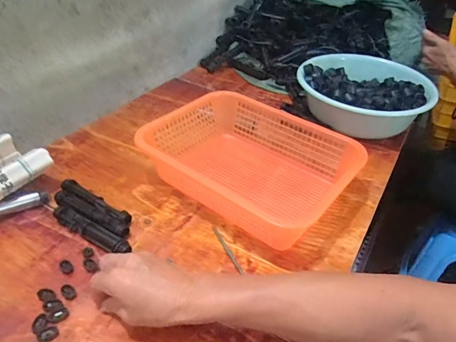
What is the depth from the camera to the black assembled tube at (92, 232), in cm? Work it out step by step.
Opposite edges: (53, 210), (127, 252)
Actual size across the view ≈ 12.7 cm
Size in the image = sqrt((127 - 53)^2 + (252 - 210)^2) = 85 px
Focal length ≈ 370 px
Distance from the camera = focal length * actual size / size in the image = 370 * 12.7 / 85 = 55.3 cm
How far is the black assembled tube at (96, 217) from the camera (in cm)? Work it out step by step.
Opposite edges: (54, 195), (129, 233)
Actual size across the view ≈ 13.1 cm
Size in the image = sqrt((129 - 54)^2 + (233 - 195)^2) = 84 px
Distance from the camera = focal length * actual size / size in the image = 370 * 13.1 / 84 = 57.7 cm
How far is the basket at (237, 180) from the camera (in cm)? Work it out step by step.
Opposite edges: (154, 119), (320, 218)
Actual size across the view ≈ 33.5 cm
Size in the image = sqrt((320 - 154)^2 + (218 - 119)^2) = 193 px
Distance from the camera = focal length * actual size / size in the image = 370 * 33.5 / 193 = 64.2 cm
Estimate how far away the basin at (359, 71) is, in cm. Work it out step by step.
Opposite edges: (296, 74), (436, 103)
Actual size across the view ≈ 32.9 cm
Size in the image = sqrt((436 - 296)^2 + (103 - 74)^2) = 143 px
Distance from the camera = focal length * actual size / size in the image = 370 * 32.9 / 143 = 85.1 cm
